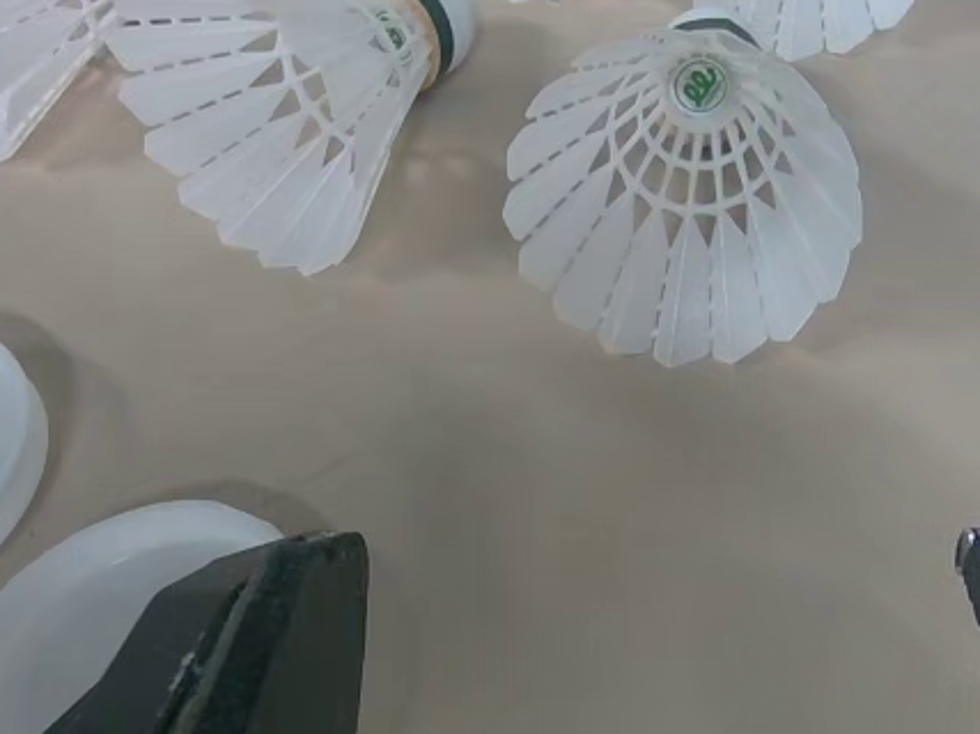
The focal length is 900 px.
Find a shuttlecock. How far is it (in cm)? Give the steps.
Pixel: (691, 189)
Edges: (570, 71), (799, 328)
Apparent span = √((799 - 570)² + (328 - 71)²) = 344 px
Real span ≈ 6.4 cm
Distance = focal length × real span / apparent span = 900 × 6.4 / 344 = 16.7 cm
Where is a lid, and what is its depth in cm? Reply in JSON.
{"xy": [74, 636], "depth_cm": 13.6}
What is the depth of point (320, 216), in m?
0.17
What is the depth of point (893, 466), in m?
0.14
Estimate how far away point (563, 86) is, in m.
0.16
